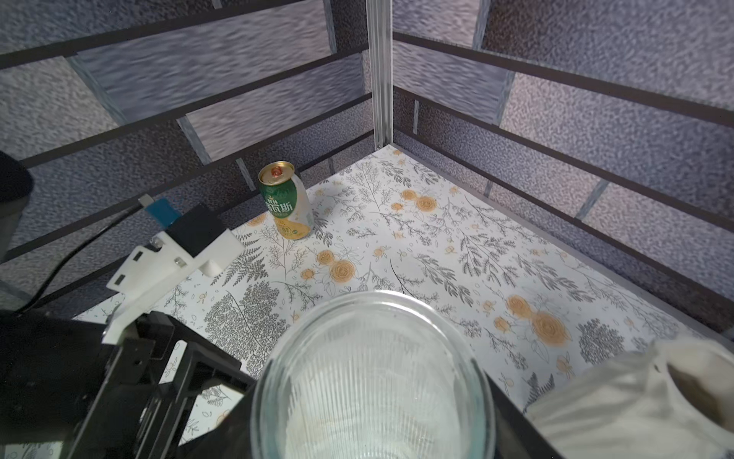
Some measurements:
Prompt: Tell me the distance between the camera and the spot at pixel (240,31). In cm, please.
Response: Approx. 38.4 cm

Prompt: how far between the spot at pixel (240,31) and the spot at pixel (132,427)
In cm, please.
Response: Approx. 45.5 cm

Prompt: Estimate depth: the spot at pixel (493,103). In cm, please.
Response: Approx. 42.2 cm

